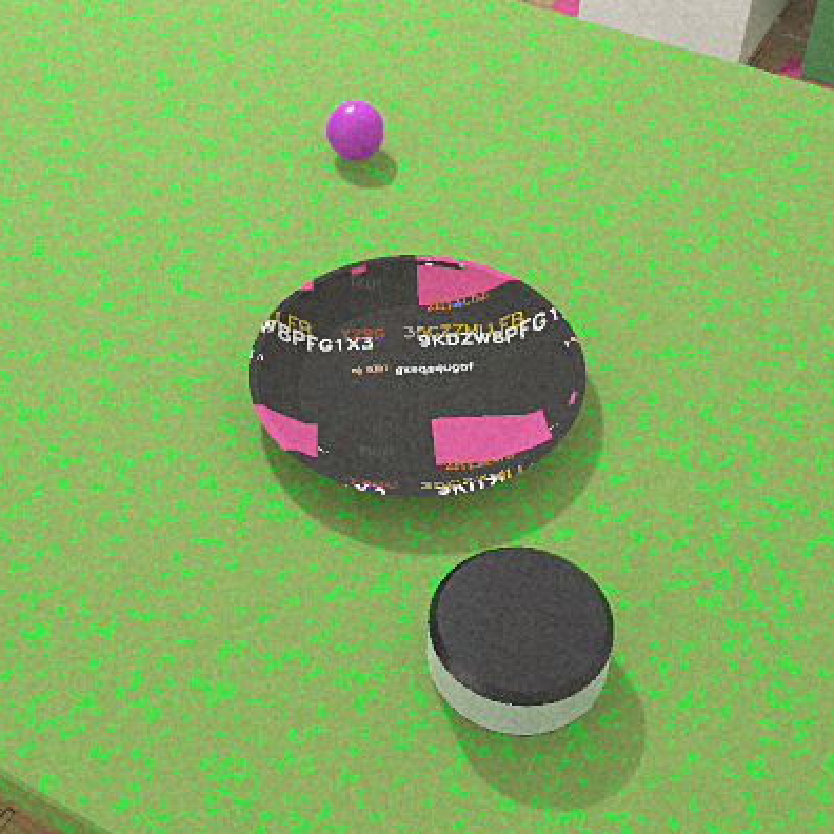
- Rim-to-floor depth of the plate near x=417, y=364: 1.7 centimetres
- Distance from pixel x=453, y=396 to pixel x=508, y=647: 18.5 centimetres
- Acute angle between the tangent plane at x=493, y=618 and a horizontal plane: 0 degrees
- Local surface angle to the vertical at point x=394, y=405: 90 degrees
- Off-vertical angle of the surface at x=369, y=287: 52 degrees
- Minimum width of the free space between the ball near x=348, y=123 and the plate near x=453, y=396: 11.3 centimetres
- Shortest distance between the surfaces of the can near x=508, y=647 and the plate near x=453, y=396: 4.4 centimetres
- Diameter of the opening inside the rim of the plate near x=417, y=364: 17.8 centimetres
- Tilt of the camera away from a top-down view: 42 degrees
